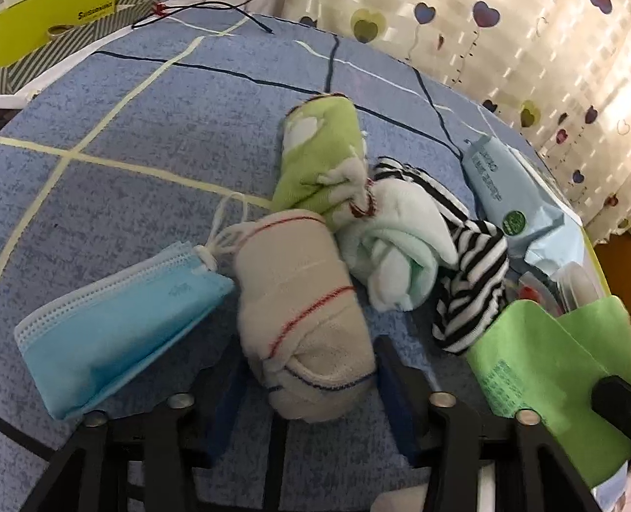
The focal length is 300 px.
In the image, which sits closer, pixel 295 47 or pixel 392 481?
pixel 392 481

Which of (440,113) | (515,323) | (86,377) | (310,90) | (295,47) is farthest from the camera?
(440,113)

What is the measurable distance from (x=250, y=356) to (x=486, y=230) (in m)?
0.138

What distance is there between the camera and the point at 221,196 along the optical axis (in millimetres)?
163

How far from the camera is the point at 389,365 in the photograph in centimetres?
9.5

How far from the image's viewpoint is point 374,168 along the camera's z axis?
20.8 cm

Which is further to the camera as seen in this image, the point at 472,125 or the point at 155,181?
the point at 472,125

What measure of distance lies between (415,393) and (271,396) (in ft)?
0.155

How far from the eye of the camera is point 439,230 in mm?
144

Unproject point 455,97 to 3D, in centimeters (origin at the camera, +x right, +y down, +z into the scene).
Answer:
(27.1, -30.7, 47.7)

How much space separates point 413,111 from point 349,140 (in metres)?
0.249

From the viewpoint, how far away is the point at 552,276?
0.178 metres

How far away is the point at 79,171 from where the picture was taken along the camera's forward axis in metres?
0.137

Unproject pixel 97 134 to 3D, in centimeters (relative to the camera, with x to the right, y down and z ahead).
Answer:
(-14.9, -8.5, 15.6)

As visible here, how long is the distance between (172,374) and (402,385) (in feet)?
0.289

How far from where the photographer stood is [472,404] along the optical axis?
144mm

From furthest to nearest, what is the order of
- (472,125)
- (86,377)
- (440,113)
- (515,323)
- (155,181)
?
(472,125), (440,113), (155,181), (515,323), (86,377)

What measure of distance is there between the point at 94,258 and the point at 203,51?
270 mm

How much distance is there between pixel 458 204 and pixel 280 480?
183 mm

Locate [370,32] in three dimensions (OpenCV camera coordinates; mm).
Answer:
(107, -425, 450)

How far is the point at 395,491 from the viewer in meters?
0.098

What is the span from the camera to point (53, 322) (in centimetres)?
6.2

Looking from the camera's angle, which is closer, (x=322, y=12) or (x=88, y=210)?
(x=88, y=210)
